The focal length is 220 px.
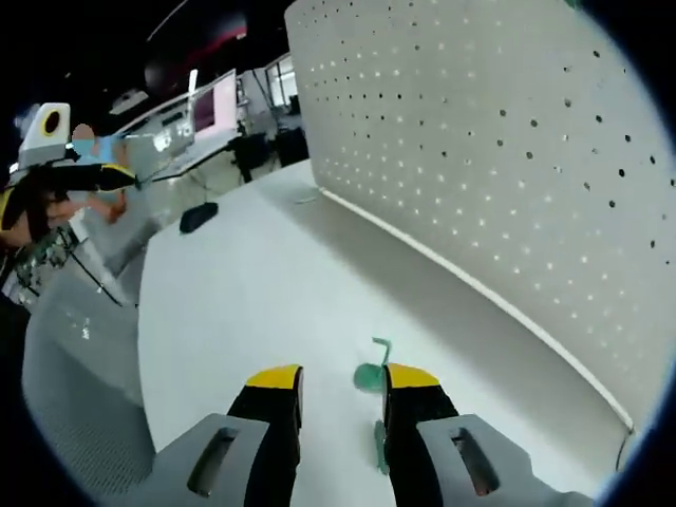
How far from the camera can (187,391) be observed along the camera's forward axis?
0.514ft

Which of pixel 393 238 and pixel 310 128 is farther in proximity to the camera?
pixel 310 128

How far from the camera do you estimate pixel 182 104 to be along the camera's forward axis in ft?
8.856

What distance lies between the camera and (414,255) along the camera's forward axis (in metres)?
0.262

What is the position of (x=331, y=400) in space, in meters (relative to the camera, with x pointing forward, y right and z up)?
(0.153, -0.009, -0.110)

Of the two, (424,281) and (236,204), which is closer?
(424,281)

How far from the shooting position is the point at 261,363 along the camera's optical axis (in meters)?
0.182

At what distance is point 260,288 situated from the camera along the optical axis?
0.825 ft

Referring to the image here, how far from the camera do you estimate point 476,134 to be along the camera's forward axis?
13.4 centimetres

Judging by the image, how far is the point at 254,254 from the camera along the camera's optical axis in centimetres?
30.1

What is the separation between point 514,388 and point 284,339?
22.0 cm

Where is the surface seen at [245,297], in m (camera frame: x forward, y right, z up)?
(0.243, -0.113, -0.042)

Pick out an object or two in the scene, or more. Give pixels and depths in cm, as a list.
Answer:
- small green plastic hook (372, 372): 16.6 cm
- white perforated pegboard panel (498, 160): 13.1 cm
- white round table (233, 318): 22.2 cm

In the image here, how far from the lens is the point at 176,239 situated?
376mm

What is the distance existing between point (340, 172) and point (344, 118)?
0.092 meters

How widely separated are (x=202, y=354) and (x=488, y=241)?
0.309 metres

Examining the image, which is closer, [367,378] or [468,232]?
[367,378]

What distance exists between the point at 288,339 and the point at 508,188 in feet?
0.772
